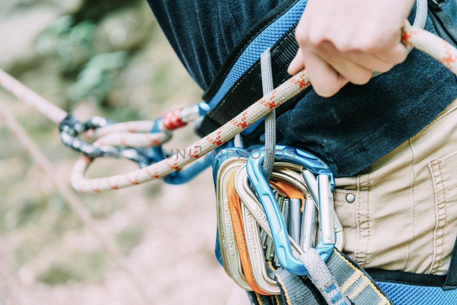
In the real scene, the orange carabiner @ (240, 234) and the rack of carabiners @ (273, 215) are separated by 4.5 cm, point to point.
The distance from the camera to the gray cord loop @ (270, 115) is 29.7 cm.
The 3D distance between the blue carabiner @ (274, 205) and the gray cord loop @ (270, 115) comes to 6.2 cm.
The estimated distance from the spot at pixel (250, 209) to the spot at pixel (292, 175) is 4.0 cm.
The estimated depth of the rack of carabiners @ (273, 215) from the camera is 29.5 cm.
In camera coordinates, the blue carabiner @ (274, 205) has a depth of 29.7 cm.
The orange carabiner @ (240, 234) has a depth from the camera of 32.9 cm.
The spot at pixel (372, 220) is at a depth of 29.9 cm.
